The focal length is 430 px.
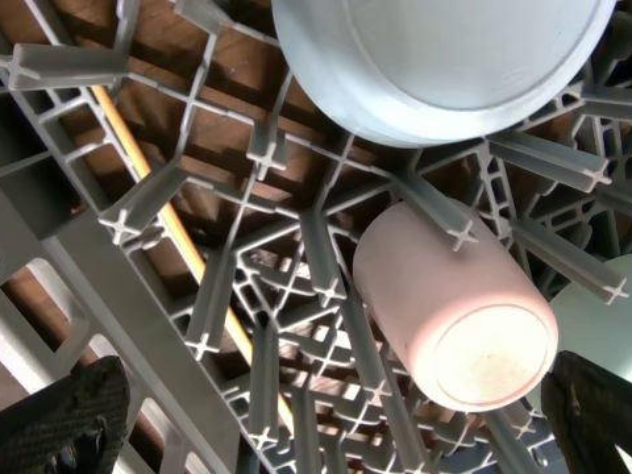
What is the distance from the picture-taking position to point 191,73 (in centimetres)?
21.4

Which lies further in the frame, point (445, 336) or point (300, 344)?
point (300, 344)

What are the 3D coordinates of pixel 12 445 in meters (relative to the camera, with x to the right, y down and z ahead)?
(-0.046, 0.031, 0.065)

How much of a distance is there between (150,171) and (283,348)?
135 millimetres

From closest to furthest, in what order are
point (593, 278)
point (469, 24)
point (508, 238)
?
point (469, 24) < point (593, 278) < point (508, 238)

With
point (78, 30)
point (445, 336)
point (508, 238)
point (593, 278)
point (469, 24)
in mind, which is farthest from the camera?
point (508, 238)

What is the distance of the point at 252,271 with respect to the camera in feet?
0.77

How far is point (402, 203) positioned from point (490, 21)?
0.10 meters

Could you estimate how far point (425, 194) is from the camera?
18.6 cm

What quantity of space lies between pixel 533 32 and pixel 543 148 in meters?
0.07

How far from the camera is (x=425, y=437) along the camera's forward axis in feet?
0.99

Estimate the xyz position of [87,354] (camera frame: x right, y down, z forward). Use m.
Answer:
(-0.101, 0.052, 0.191)

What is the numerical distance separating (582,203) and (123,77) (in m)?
0.25

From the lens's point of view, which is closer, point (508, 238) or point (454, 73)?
point (454, 73)

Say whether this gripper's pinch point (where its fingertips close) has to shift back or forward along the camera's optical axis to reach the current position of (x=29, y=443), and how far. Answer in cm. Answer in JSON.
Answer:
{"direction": "back", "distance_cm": 2.6}

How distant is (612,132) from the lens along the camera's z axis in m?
0.22

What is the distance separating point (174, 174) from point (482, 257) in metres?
0.14

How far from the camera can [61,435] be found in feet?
0.25

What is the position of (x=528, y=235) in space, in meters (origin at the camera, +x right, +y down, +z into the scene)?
(0.115, -0.001, 0.226)

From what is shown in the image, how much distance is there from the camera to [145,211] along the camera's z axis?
0.512 feet

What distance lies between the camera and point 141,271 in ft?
0.76

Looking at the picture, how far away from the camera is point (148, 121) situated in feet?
0.72

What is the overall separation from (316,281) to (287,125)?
98 millimetres

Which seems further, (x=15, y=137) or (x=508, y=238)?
(x=508, y=238)

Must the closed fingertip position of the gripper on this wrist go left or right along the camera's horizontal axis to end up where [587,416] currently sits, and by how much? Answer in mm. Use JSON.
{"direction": "right", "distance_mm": 46}

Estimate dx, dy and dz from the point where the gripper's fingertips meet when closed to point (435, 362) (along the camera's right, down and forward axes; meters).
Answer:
(0.040, 0.011, 0.059)

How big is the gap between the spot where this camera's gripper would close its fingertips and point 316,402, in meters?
0.19
